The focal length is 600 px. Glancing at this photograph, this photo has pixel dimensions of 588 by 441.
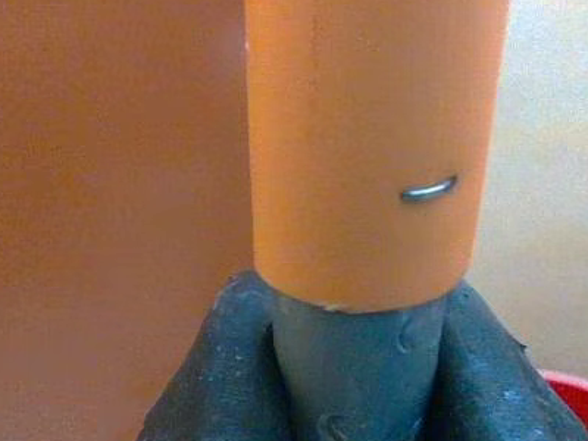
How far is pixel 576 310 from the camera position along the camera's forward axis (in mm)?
840

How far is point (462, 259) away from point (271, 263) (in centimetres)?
1.9

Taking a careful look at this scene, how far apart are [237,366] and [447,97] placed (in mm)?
36

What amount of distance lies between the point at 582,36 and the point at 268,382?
0.704 meters

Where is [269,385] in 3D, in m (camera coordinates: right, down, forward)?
(-0.003, 0.019, 0.067)

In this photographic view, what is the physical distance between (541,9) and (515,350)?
25.95 inches

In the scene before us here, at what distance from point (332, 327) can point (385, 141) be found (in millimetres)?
19

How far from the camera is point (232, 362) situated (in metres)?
0.067

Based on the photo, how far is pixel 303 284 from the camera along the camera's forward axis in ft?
0.196

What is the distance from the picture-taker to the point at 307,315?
2.42 inches

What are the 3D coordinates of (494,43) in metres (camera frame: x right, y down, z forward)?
(0.019, -0.016, 0.057)

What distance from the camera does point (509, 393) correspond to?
0.062 metres

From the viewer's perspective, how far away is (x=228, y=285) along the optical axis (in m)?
0.079

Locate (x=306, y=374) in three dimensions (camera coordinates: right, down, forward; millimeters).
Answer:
(1, 17, 65)

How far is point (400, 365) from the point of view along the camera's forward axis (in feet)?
0.207

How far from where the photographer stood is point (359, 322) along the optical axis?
6.0 centimetres

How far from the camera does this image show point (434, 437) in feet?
0.226
